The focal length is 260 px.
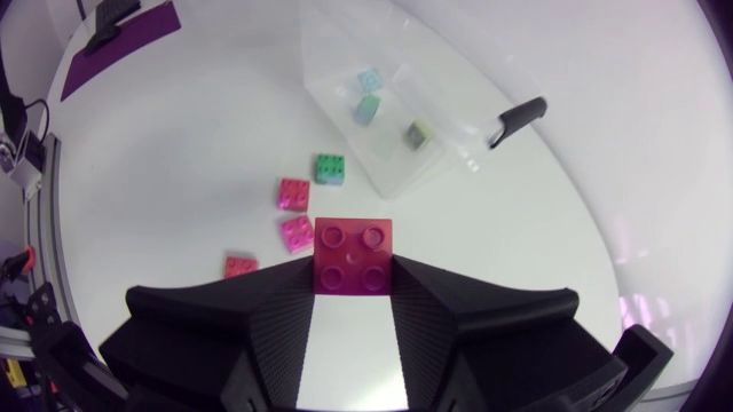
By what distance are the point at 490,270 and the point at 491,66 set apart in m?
0.470

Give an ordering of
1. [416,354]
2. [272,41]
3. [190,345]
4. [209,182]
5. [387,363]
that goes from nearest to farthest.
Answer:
[190,345], [416,354], [387,363], [209,182], [272,41]

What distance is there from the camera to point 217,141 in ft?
0.987

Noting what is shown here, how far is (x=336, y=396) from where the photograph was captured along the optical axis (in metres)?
0.207

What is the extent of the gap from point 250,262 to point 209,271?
54 millimetres

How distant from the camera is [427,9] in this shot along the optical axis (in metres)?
0.548

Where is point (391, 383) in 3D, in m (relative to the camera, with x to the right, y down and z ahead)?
(0.037, 0.205, 0.223)

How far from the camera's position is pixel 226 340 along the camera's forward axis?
38 millimetres

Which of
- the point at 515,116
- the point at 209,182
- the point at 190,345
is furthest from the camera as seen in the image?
the point at 209,182

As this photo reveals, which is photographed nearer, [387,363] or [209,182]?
[387,363]

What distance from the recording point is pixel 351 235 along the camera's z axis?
0.329 feet

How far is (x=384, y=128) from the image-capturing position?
24.2 cm

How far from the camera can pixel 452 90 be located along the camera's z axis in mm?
454

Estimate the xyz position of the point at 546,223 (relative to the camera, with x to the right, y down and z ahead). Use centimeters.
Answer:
(33.7, 5.4, 36.9)

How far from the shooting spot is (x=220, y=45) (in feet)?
1.260

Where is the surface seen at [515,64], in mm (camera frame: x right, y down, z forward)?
(356, -287, 450)

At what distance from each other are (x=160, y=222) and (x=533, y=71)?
0.703 meters

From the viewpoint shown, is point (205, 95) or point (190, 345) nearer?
point (190, 345)

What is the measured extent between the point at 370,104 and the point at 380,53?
76mm

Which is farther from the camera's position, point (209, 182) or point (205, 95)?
point (205, 95)

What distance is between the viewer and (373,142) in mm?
272

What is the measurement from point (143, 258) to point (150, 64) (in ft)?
1.217

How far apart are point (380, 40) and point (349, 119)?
136 millimetres
